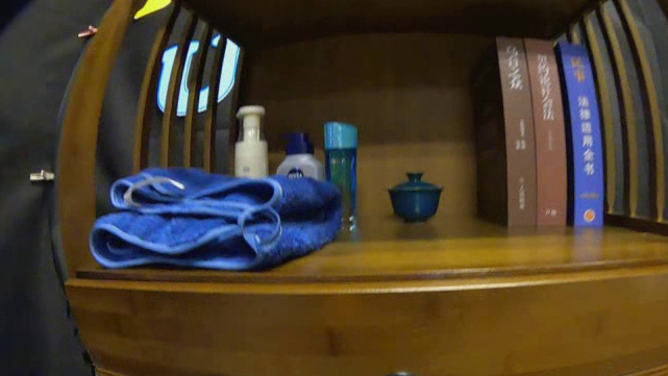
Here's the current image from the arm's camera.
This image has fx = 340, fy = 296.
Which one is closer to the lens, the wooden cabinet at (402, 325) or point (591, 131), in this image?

The wooden cabinet at (402, 325)

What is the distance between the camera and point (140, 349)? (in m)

0.193 m

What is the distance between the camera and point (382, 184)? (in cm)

51.8 cm

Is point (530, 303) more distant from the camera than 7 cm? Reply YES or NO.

YES

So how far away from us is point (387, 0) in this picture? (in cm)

41.8 cm

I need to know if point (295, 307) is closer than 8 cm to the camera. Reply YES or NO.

NO

